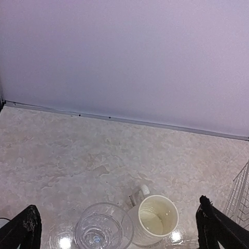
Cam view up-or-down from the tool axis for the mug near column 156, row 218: Down
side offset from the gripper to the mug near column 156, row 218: Right by 98 mm
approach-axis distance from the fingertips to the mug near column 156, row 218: 191 mm
